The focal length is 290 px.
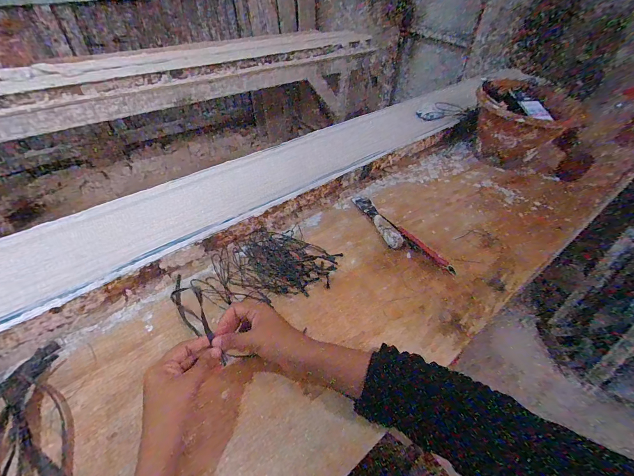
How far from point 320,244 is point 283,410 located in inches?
11.72

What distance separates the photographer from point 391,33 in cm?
187.1

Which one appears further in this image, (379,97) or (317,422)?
(379,97)

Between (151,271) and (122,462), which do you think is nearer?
(122,462)

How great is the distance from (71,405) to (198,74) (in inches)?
51.98

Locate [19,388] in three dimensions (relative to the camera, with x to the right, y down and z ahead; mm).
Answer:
(-380, 193, 376)

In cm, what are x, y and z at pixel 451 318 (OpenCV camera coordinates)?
(21.8, 13.1, 47.7)

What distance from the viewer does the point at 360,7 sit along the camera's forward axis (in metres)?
2.077

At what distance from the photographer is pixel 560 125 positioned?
0.664 metres

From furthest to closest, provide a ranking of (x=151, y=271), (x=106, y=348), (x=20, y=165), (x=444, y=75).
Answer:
(x=20, y=165)
(x=444, y=75)
(x=151, y=271)
(x=106, y=348)

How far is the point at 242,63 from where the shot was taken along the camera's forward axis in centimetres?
138.3

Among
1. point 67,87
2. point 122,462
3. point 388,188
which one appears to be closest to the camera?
point 122,462

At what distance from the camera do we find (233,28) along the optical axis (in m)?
2.137

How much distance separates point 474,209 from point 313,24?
8.000ft

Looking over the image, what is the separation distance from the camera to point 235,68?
138.0cm

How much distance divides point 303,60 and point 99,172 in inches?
65.59

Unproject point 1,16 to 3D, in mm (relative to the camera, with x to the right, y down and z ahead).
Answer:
(-1549, -1086, 1440)

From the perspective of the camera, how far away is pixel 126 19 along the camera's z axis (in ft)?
5.926

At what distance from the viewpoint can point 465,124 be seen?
889 millimetres

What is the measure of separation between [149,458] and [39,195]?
250.2 centimetres

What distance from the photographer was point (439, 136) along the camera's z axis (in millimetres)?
847

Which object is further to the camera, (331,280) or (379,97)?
(379,97)

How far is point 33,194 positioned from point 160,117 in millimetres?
996
